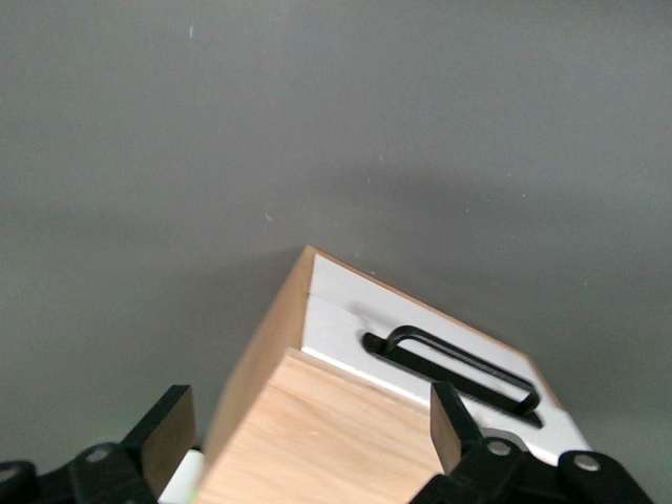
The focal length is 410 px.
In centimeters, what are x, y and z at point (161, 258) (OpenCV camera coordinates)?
(-22.1, 0.3, 50.2)

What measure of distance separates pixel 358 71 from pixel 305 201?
149mm

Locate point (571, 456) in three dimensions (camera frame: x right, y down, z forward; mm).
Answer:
(58, 50, 100)

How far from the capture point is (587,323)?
0.541 meters

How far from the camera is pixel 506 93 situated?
0.418 m

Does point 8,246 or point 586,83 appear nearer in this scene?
point 586,83

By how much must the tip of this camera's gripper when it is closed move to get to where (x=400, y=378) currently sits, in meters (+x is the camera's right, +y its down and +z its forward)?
(0.063, 0.043, 0.185)

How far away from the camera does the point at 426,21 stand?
1.280 feet

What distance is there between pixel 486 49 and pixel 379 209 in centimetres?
19.5

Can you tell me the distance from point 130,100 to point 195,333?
29.8 cm

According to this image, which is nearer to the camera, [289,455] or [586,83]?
[289,455]

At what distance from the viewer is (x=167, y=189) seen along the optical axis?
46.4 centimetres

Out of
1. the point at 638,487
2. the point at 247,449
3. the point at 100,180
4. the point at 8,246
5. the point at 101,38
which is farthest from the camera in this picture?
the point at 8,246

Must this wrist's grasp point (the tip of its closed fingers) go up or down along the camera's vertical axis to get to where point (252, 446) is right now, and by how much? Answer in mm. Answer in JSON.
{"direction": "down", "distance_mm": 101}

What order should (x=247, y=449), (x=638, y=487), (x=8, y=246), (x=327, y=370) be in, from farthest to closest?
(x=8, y=246), (x=247, y=449), (x=327, y=370), (x=638, y=487)

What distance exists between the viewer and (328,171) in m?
0.455

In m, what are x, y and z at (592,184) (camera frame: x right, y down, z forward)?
(0.289, -0.082, 0.460)

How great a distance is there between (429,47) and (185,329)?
0.451m

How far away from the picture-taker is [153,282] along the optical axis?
1.696ft

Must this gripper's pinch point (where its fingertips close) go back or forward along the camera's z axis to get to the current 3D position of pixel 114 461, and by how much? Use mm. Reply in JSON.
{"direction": "back", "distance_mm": 60}

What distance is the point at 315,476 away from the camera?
0.360m

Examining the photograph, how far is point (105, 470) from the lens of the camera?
0.100m

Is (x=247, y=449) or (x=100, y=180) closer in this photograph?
(x=247, y=449)

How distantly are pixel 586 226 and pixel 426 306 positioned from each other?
0.212m

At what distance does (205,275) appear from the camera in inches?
20.17

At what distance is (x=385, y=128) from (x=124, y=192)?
30.5 cm

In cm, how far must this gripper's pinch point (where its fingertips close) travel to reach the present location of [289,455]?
21.8
